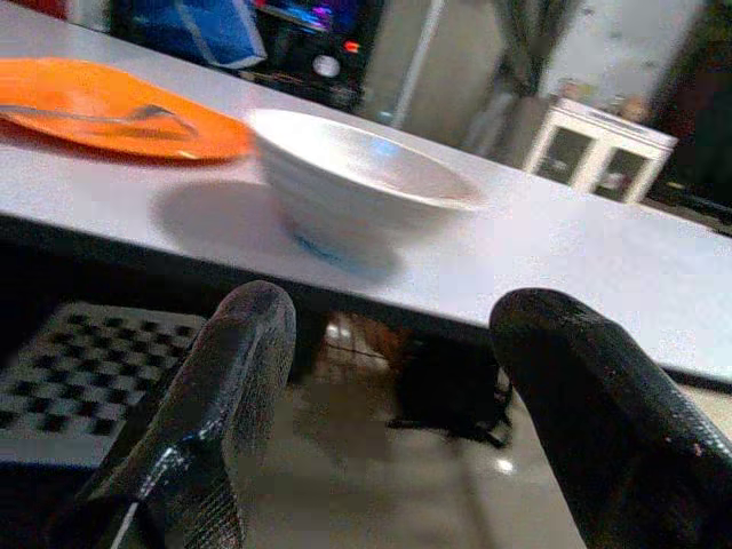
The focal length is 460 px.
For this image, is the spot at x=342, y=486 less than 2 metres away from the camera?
yes
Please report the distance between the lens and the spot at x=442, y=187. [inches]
12.8 inches
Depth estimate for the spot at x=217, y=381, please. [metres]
0.062 metres
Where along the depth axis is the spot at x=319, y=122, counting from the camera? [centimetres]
33.4 centimetres
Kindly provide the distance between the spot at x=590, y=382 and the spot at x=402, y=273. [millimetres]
230 millimetres
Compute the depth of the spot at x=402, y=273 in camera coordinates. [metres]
0.298 metres
